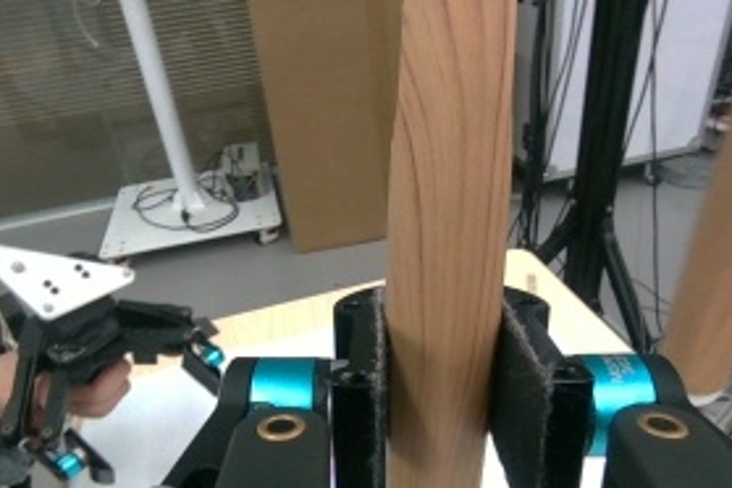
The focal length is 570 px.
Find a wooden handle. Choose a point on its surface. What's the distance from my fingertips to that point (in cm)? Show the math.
Where the fingertips would meet: pixel (423, 346), depth: about 11.2 cm
Wooden handle: pixel (452, 124), depth: about 7.6 cm
Forward = object depth - fingertip depth = 7.6 - 11.2 = -3.6 cm
Right of the fingertips: about 0.1 cm
Down from the fingertips: about -3.2 cm
Straight-line distance = sqrt(forward^2 + right^2 + down^2) = sqrt((-3.6)^2 + 0.1^2 + (-3.2)^2) = 4.8 cm
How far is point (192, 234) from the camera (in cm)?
209.1
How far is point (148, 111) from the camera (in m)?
2.418
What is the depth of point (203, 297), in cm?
188.5
